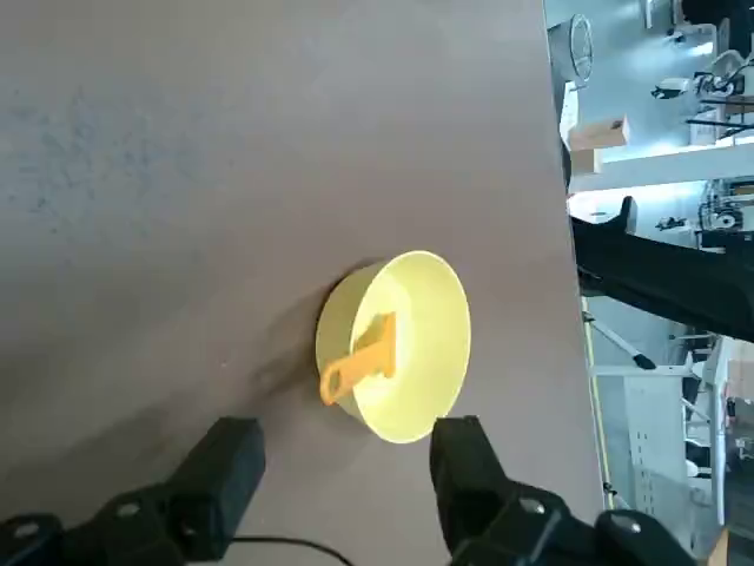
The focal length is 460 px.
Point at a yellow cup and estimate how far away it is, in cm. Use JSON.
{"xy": [412, 295], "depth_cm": 33.1}
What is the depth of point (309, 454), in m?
0.28
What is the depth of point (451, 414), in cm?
39.2
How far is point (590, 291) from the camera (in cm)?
101.6
